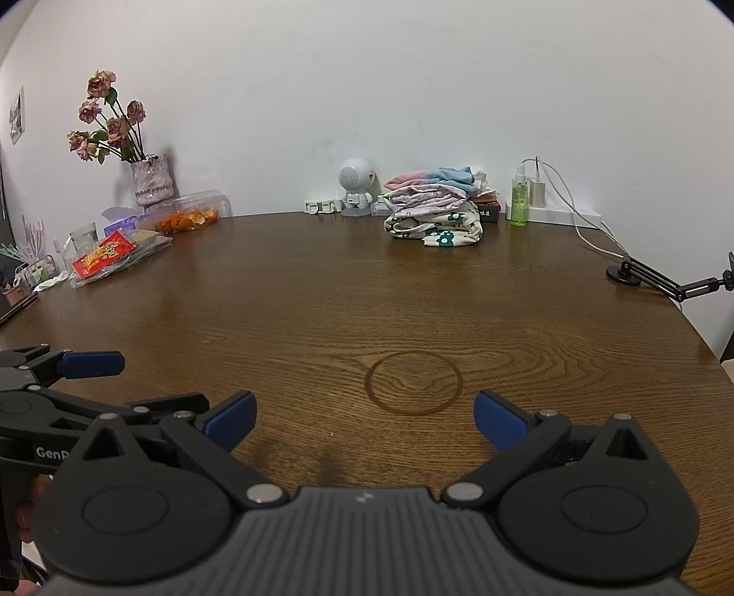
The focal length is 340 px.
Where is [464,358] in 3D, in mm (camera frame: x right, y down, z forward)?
(83, 42, 285)

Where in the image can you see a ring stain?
[414, 383]

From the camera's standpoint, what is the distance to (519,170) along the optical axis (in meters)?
0.635

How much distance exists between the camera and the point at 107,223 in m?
0.758

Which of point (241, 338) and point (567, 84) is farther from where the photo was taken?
point (567, 84)

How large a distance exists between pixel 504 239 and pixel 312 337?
1.284 feet

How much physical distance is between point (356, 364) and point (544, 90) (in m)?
0.691

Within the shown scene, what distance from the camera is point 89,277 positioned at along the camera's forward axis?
1.826 ft

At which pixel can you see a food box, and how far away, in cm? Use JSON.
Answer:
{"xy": [188, 218], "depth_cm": 83.5}

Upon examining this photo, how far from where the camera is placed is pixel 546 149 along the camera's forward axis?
2.004 ft

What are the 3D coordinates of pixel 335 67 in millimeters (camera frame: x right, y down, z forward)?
(-77, -568, 653)

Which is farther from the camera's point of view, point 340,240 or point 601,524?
point 340,240

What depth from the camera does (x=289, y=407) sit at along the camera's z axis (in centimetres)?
24.9

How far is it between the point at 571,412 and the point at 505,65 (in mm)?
696

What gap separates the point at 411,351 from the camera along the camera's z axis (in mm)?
300

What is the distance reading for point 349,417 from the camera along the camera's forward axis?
23.7 centimetres

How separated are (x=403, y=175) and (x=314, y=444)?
450 mm

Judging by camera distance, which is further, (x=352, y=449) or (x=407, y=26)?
(x=407, y=26)

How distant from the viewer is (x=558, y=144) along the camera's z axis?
59.4 centimetres
